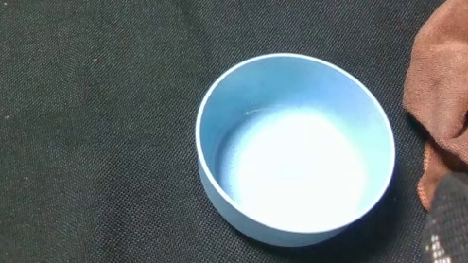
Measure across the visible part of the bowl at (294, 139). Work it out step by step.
Physical size ≈ 11.6 cm
Opposite edges: (295, 54), (295, 246)
Apparent size = 246 − 54 = 192 px
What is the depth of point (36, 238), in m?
0.35
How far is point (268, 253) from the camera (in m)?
0.35
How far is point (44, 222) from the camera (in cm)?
35.9
